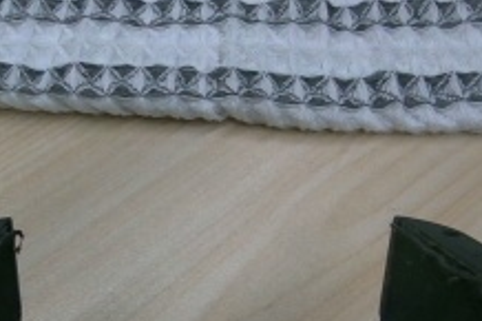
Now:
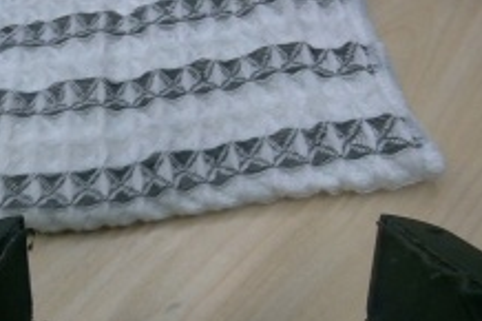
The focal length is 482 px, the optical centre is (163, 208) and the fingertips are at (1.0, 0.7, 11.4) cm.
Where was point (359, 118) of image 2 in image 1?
out of view
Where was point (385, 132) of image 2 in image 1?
out of view
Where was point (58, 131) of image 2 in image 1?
[283, 40]
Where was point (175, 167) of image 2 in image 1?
[400, 85]
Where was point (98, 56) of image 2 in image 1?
out of view
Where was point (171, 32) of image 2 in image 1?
out of view
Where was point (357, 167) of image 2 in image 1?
out of view
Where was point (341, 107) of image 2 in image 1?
out of view
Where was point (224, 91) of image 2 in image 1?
[440, 29]
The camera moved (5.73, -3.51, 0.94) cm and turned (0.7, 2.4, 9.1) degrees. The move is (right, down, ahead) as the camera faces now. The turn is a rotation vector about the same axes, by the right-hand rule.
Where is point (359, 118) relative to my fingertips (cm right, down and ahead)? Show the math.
Same point in image 1: out of view, so can't triangulate
Estimated depth: about 14.7 cm
Right of the camera = (x - centre x) * depth / focal length = (359 - 163) * 14.7 / 482 = 6.0 cm
Down from the camera = (y - centre y) * depth / focal length = (118 - 208) * 14.7 / 482 = -2.7 cm
Offset = (right, down, depth) - fingertips = (6.0, -2.7, 14.7) - (1.0, 0.7, 11.4) = (5.0, -3.4, 3.3) cm
Would the fingertips close on that exact spot? no
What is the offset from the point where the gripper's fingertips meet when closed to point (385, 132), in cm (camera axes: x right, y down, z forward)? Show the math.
Same point in image 1: out of view, so can't triangulate
Estimated depth: about 14.3 cm
Right of the camera = (x - centre x) * depth / focal length = (385 - 163) * 14.3 / 482 = 6.6 cm
Down from the camera = (y - centre y) * depth / focal length = (132 - 208) * 14.3 / 482 = -2.3 cm
Offset = (right, down, depth) - fingertips = (6.6, -2.3, 14.3) - (1.0, 0.7, 11.4) = (5.6, -3.0, 2.9) cm
Would the fingertips close on that exact spot? no
